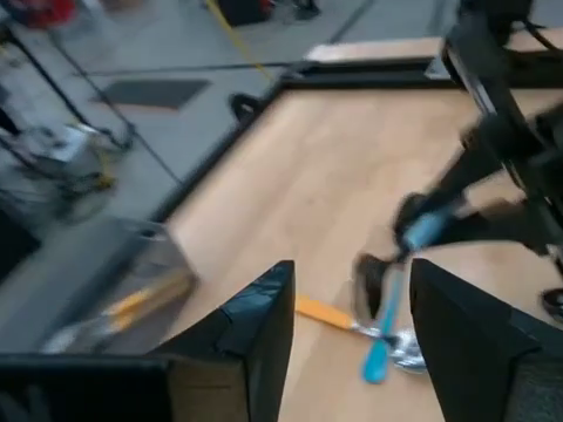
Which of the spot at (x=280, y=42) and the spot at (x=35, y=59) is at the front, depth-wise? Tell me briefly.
The spot at (x=35, y=59), it seems.
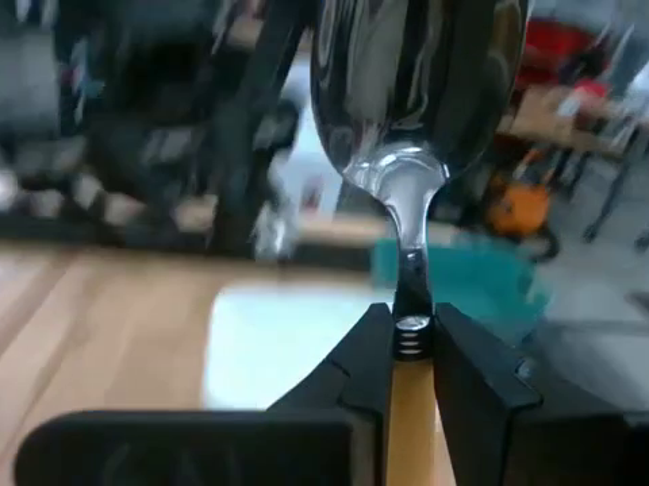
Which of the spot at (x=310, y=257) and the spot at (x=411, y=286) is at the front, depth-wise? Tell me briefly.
The spot at (x=411, y=286), it seems.
